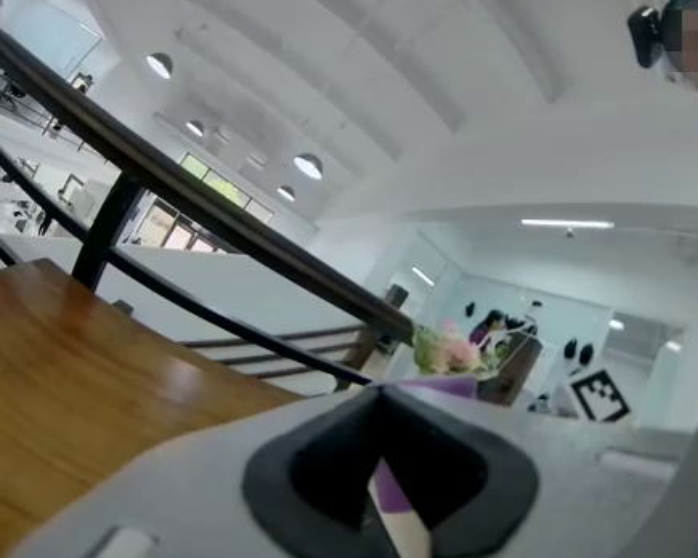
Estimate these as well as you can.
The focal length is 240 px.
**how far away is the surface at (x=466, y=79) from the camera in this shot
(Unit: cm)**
253.3 centimeters

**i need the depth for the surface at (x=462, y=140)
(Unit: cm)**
306.5 centimeters

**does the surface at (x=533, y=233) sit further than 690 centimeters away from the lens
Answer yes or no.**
no

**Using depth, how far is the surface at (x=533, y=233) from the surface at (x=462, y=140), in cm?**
252.2 centimeters

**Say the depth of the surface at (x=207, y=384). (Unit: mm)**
479 millimeters

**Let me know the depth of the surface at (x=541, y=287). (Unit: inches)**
140.1 inches

